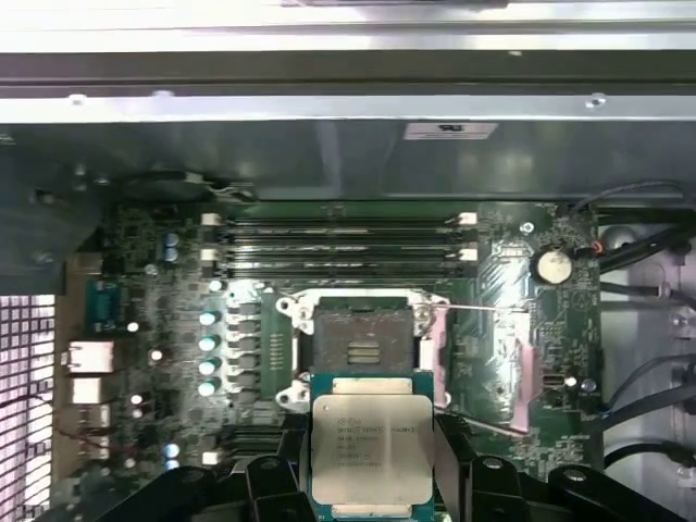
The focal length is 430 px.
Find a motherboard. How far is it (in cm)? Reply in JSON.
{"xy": [221, 303], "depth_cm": 26.2}
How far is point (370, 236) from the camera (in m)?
0.261
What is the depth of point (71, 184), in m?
0.194
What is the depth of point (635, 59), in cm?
11.1
